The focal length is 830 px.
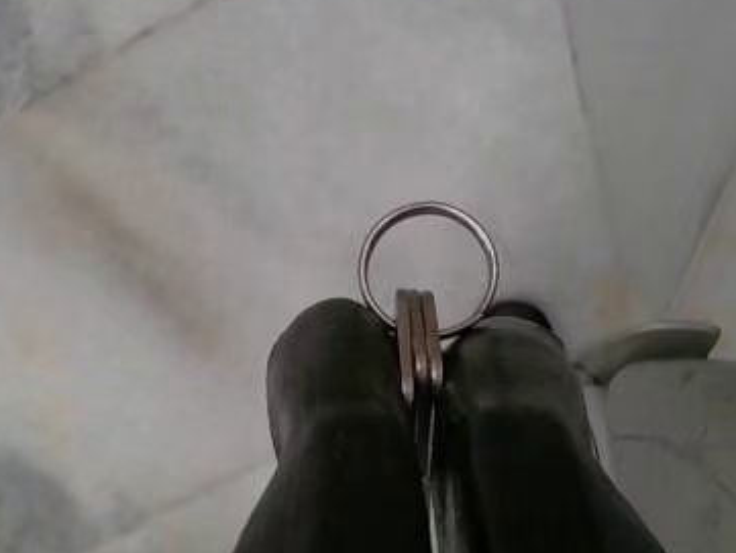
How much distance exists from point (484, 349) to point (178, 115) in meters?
0.572

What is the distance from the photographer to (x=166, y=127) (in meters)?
0.626

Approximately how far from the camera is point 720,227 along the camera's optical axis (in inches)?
24.02

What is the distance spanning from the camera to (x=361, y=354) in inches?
3.28

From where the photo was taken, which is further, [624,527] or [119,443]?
[119,443]

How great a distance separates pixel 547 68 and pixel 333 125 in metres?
0.159

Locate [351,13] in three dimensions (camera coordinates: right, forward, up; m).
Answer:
(-0.012, 0.610, 0.190)

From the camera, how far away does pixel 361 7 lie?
2.000ft

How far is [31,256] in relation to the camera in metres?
0.641

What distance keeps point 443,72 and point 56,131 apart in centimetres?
29.4

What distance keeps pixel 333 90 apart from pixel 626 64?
0.212 meters

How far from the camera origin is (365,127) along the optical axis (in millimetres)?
616

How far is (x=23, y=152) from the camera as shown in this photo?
2.081 feet

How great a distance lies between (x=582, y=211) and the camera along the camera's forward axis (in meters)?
0.613

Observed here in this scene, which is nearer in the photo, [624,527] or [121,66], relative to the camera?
[624,527]

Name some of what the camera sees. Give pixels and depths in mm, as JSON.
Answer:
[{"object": "marble floor", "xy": [102, 207], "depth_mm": 634}, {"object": "keys", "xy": [425, 311], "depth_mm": 98}]

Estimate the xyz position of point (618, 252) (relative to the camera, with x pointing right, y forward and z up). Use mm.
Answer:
(184, 614, 18)
